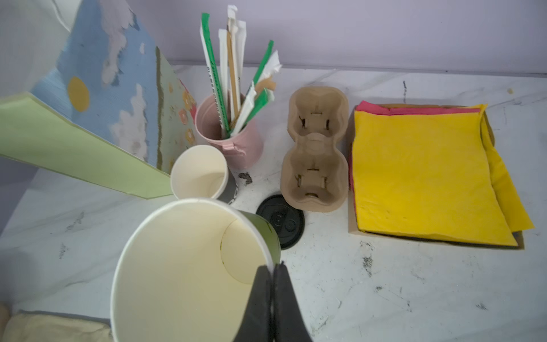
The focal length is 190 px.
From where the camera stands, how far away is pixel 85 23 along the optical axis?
0.196 metres

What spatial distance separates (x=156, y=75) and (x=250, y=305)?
14.13 inches

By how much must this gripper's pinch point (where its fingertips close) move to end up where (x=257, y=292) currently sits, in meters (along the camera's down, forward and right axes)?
(-0.005, -0.021, -0.004)

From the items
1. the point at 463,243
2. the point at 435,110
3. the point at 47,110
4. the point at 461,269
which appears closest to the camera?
the point at 47,110

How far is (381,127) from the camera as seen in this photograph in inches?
13.34

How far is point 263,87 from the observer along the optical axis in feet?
0.724

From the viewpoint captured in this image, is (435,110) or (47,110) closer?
(47,110)

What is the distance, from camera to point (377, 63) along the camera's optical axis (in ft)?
1.485

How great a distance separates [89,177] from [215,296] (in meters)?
0.264

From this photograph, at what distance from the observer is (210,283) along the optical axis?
0.154m

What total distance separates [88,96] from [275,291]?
0.250 metres

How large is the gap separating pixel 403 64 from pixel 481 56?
0.448 feet

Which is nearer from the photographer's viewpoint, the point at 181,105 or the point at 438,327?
the point at 438,327

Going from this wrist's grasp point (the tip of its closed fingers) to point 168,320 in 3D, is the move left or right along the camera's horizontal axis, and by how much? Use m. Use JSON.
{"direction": "left", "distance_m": 0.060}

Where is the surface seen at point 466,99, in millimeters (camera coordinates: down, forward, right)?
(-124, 385, 395)

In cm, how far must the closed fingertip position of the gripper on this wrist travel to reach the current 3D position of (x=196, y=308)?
7.5

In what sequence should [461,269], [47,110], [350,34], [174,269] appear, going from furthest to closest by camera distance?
[350,34] → [461,269] → [47,110] → [174,269]

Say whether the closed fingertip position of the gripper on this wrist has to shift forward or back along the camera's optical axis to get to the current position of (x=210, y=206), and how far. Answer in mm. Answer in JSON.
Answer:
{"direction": "forward", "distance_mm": 20}

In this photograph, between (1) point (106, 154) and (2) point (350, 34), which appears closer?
(1) point (106, 154)

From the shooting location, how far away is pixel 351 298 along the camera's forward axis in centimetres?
29.8

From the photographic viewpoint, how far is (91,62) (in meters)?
0.200

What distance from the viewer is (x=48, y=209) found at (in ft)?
1.399

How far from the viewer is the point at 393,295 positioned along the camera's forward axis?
0.293 meters

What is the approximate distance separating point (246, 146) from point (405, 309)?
1.112 ft

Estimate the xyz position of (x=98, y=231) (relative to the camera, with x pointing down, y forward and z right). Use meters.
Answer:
(0.128, 0.392, -0.352)

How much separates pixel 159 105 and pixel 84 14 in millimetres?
128

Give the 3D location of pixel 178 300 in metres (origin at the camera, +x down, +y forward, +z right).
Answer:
(0.084, 0.126, -0.061)
